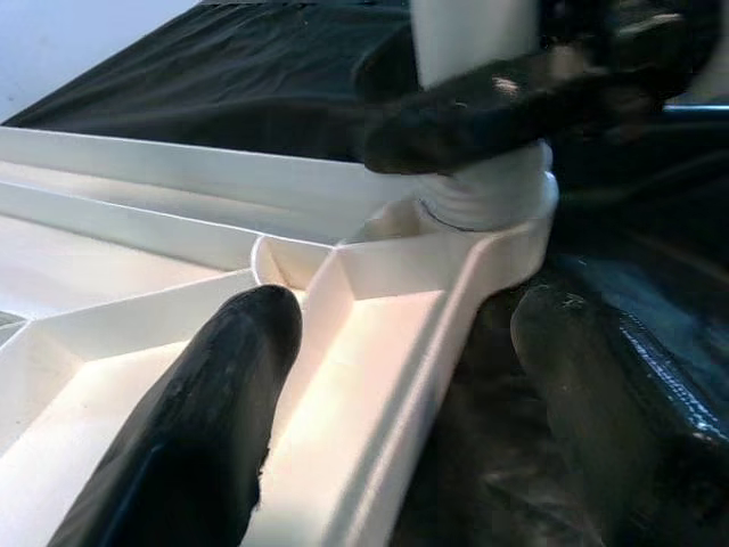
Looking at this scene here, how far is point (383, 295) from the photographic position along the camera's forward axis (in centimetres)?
17.9

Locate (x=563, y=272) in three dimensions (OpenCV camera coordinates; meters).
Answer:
(0.079, 0.000, 0.188)

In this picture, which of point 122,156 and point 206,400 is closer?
point 206,400

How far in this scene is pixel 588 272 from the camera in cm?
18.5

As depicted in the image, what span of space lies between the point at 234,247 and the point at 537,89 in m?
0.14

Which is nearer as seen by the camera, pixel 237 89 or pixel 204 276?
pixel 204 276

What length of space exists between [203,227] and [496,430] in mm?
153

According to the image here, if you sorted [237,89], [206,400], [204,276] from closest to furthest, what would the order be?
[206,400] < [204,276] < [237,89]

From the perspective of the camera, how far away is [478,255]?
0.17 meters

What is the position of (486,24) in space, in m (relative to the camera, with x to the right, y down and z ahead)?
(0.031, -0.066, 0.122)

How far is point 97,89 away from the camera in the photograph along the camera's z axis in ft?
1.58

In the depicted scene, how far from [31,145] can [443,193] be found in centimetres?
32.8

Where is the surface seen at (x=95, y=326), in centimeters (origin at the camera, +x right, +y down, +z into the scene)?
(-11.5, 2.3, 19.3)

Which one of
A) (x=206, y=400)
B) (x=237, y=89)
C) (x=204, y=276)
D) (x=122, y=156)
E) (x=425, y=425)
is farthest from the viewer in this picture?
(x=237, y=89)

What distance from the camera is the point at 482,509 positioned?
13.4cm

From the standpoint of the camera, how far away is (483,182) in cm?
16.2

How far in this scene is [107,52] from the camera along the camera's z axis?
1.913 feet

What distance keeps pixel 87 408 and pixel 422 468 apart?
13.7 centimetres

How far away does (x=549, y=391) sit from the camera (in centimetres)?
8.8

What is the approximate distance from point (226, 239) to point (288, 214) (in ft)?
0.13

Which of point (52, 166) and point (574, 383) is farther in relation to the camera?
point (52, 166)

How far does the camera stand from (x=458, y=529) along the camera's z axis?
13.2cm

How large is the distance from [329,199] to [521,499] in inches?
5.81
